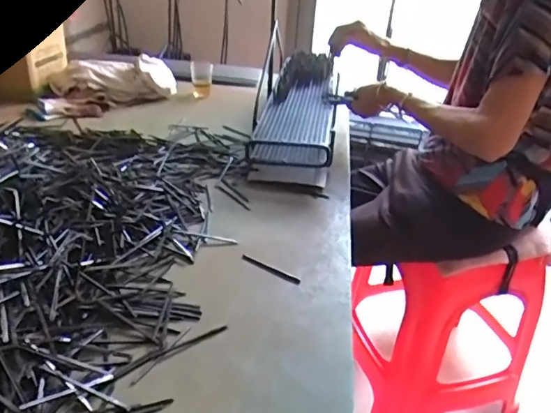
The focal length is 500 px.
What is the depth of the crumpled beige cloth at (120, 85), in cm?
122.9
